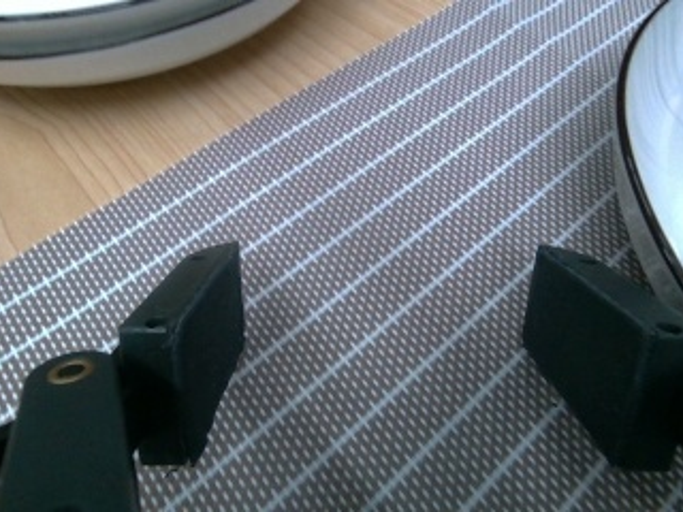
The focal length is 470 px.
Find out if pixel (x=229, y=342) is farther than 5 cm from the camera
Yes

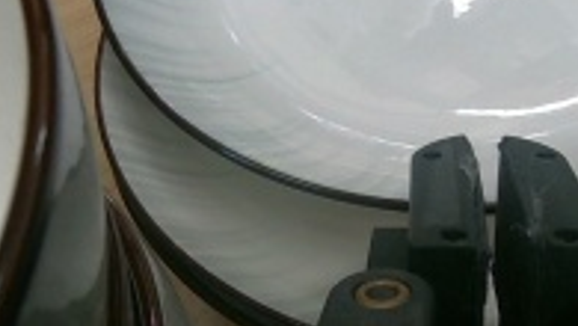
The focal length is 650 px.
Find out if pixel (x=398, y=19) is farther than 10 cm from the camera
Yes

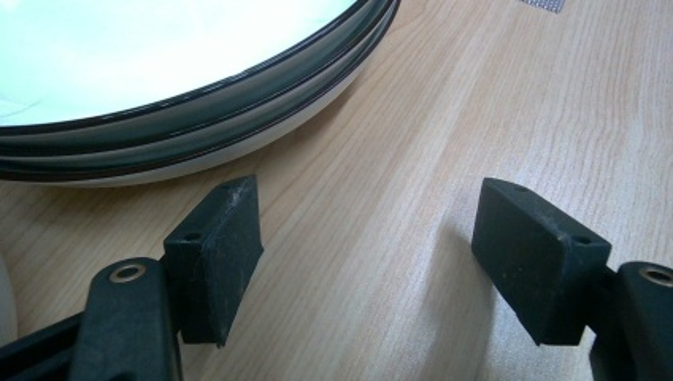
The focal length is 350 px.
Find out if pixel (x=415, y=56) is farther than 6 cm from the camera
Yes

